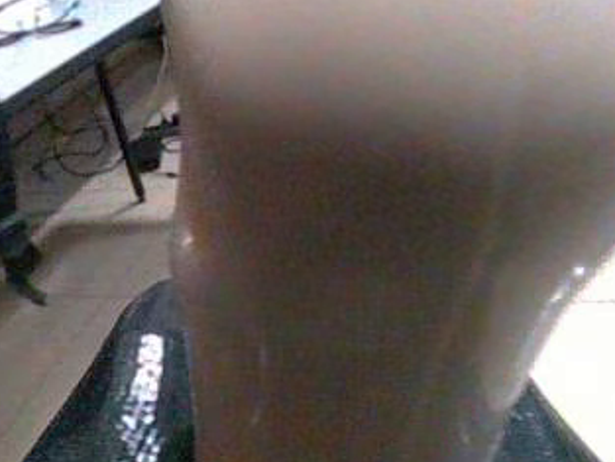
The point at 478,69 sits 5 centimeters from the camera.
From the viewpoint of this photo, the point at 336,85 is 5 centimeters away.
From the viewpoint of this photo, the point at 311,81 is 5 centimeters away.
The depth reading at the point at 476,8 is 5 centimeters.
